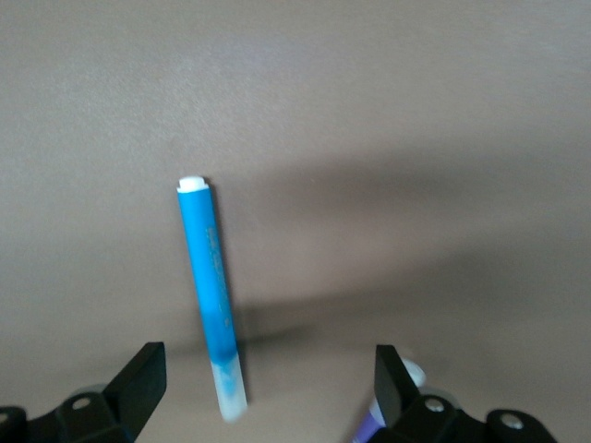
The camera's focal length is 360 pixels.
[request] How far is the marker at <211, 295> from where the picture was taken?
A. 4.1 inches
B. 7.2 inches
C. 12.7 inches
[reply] B
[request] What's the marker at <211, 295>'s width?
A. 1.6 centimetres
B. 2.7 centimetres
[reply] A
